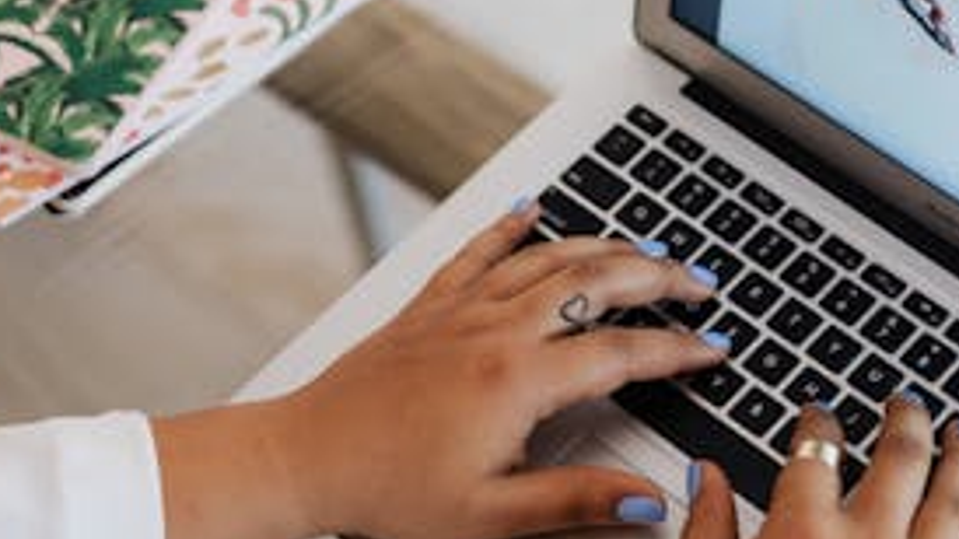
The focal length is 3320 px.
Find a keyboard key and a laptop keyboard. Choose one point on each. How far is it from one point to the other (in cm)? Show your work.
Keyboard key: at (701, 435), depth ≈ 122.7 cm
Laptop keyboard: at (862, 365), depth ≈ 123.7 cm
Offset in the image plane ≈ 6.5 cm
Depth offset = 123.7 - 122.7 = 1.0 cm
Distance = sqrt(offset in the image plane^2 + depth offset^2) = sqrt(6.5^2 + 1.0^2) = 6.6 cm
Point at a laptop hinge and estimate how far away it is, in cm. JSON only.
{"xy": [957, 260], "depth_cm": 126.5}
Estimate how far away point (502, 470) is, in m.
1.205
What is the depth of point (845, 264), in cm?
126.6
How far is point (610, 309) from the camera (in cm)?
124.8
